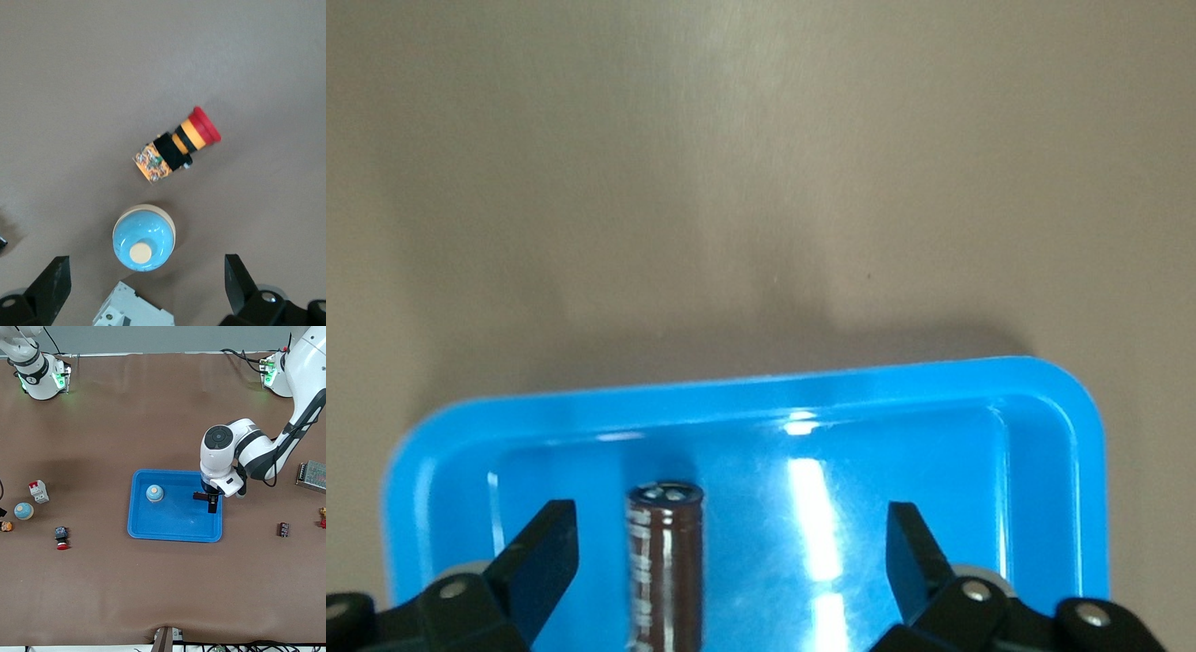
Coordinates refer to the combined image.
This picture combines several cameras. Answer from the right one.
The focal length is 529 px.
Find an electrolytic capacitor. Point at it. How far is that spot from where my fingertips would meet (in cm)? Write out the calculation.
Where the fingertips would meet: at (732, 531), depth ~ 16.4 cm
Electrolytic capacitor: at (663, 563), depth ~ 19.0 cm
Forward = object depth - fingertip depth = 19.0 - 16.4 = 2.6 cm
Right of the fingertips ~ -2.6 cm
Down from the fingertips ~ 2.2 cm
Total distance = sqrt(forward**2 + right**2 + down**2) = sqrt(2.6**2 + (-2.6)**2 + 2.2**2) = 4.3 cm
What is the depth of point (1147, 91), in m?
0.229
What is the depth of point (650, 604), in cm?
19.0
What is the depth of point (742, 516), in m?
0.219
